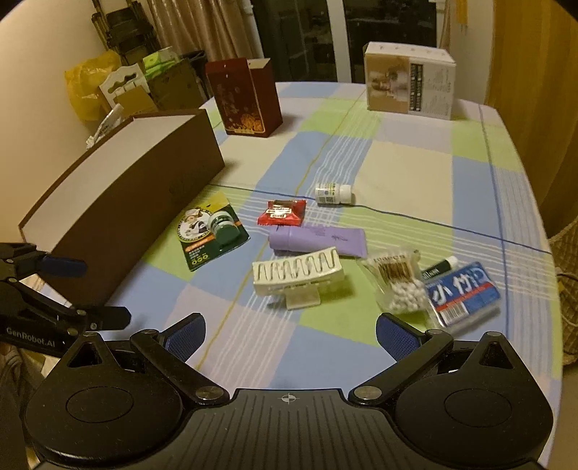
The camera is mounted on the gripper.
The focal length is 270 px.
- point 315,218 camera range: 34 centimetres
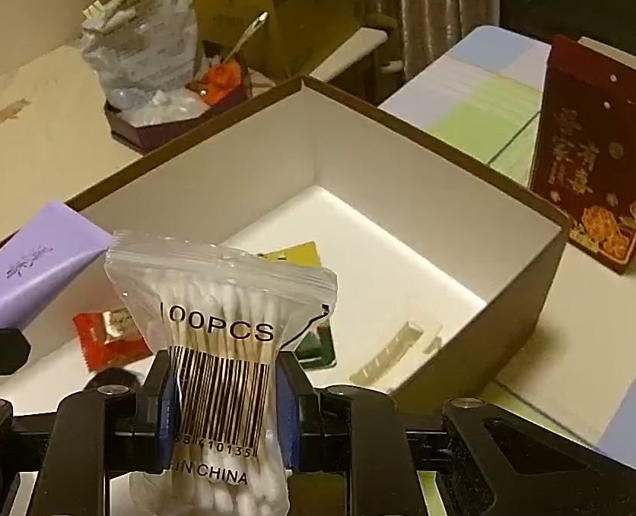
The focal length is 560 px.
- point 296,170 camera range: 47 centimetres
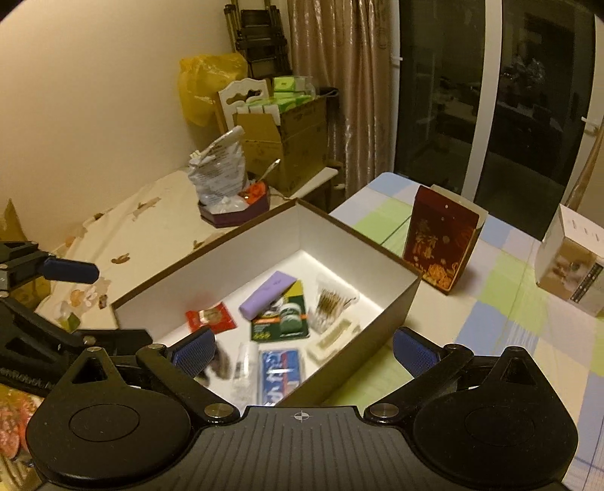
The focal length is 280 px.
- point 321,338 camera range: 38 centimetres
